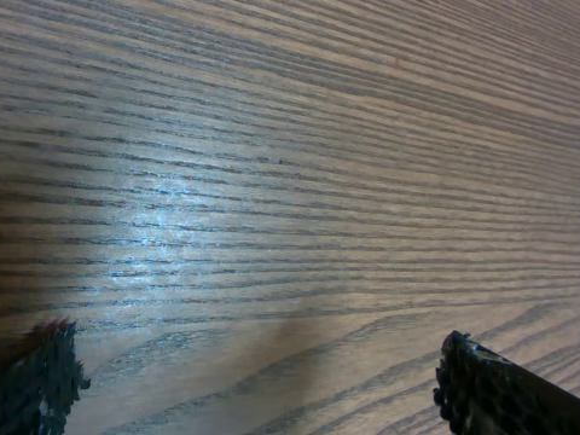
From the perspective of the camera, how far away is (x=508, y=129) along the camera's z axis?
19.5 centimetres

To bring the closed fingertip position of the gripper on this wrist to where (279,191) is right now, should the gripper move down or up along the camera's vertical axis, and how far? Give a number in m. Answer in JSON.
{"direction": "up", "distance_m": 0.042}

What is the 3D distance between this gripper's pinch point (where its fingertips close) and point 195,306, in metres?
0.03

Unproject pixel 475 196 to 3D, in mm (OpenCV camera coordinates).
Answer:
(82, -9, 180)

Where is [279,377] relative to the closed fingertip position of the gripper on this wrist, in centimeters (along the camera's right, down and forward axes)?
(0.4, 1.8, 3.1)

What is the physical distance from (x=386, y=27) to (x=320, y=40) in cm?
3.4

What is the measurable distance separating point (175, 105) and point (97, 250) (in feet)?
0.15

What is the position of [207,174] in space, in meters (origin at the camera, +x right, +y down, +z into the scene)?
(-0.025, -0.013, 0.117)

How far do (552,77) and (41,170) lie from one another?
0.24m

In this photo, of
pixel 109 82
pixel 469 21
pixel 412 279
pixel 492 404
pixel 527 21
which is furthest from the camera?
pixel 527 21

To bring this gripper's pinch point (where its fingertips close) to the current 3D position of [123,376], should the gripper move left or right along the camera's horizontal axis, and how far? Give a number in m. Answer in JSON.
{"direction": "left", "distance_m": 0.037}

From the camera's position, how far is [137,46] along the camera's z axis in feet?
0.35

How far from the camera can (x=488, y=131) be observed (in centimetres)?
18.8

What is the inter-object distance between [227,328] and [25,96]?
0.08 metres

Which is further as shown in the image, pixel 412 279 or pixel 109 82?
pixel 412 279

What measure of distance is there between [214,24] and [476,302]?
15.4 cm

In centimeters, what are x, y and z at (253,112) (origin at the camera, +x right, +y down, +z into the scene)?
(-1.2, -3.4, 12.6)

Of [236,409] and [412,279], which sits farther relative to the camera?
[412,279]

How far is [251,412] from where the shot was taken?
0.396 ft

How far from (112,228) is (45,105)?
36 millimetres

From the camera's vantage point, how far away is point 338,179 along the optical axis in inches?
5.59

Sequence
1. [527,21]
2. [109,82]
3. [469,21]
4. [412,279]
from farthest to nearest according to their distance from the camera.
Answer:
[527,21] → [469,21] → [412,279] → [109,82]

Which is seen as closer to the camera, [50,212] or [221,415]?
[50,212]

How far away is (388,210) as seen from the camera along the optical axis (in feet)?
0.50

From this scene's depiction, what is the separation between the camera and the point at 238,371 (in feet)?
0.39

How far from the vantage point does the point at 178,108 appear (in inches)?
4.46

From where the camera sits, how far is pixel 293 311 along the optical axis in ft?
0.43
